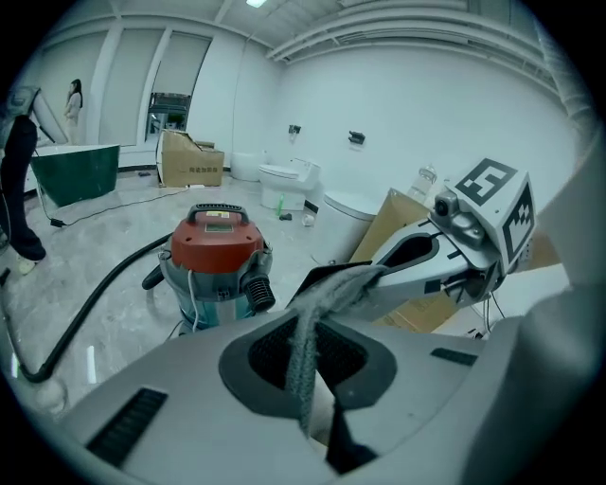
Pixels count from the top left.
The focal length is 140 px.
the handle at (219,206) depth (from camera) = 301 mm
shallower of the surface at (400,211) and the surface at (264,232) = the surface at (400,211)
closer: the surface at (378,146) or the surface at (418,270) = the surface at (418,270)
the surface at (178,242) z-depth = 235 mm
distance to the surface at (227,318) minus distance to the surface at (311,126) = -1448 mm
